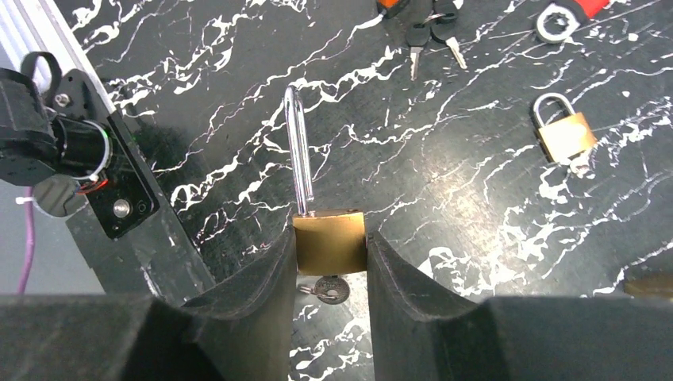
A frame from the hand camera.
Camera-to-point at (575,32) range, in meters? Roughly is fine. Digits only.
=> 0.30
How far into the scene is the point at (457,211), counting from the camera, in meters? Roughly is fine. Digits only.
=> 0.31
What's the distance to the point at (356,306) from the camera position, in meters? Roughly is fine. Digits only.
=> 0.33
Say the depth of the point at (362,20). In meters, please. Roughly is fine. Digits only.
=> 0.34
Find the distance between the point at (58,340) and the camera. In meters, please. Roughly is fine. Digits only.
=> 0.03
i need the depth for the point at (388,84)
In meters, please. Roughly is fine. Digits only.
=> 0.33
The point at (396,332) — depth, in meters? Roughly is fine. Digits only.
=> 0.08
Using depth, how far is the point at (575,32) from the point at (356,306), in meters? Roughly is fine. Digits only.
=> 0.32
